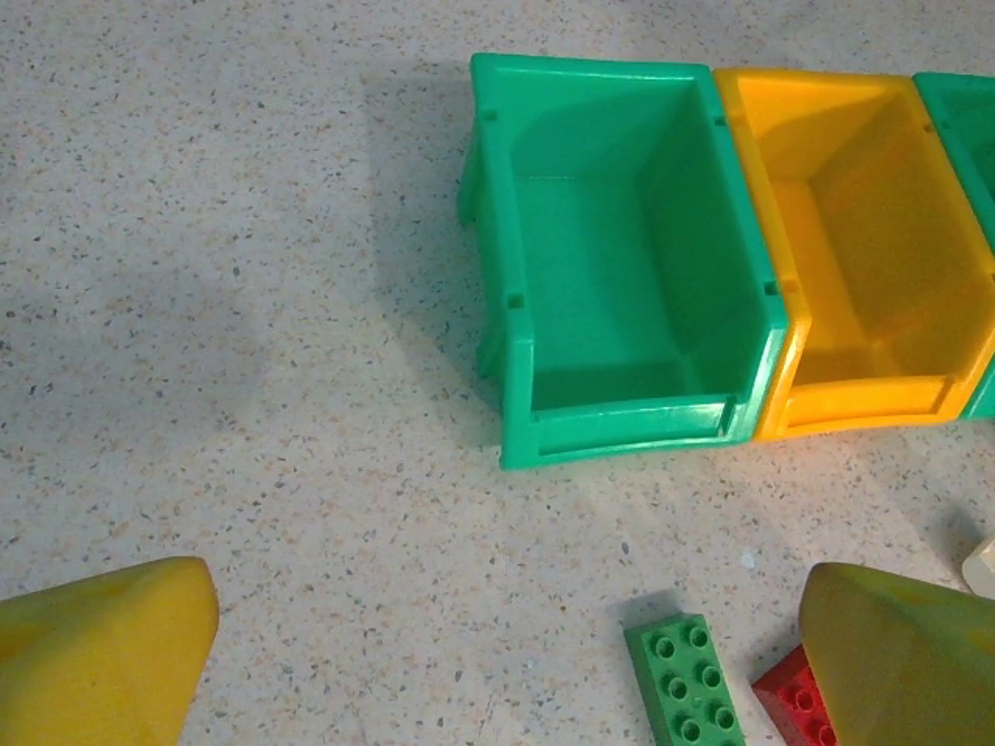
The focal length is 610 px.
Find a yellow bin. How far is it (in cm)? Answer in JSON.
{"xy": [855, 264], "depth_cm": 35.6}
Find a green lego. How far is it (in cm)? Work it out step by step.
Pixel: (684, 684)
Edges: (644, 700), (722, 675)
Size in the image = sqrt((722 - 644)^2 + (700 - 675)^2) = 82 px
Real size ≈ 3.5 cm
Depth = focal length * real size / size in the image = 610 * 3.5 / 82 = 26.0 cm
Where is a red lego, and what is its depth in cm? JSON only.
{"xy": [790, 700], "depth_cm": 25.9}
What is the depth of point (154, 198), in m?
0.306
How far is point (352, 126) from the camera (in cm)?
34.2
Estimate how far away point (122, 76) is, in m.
0.327
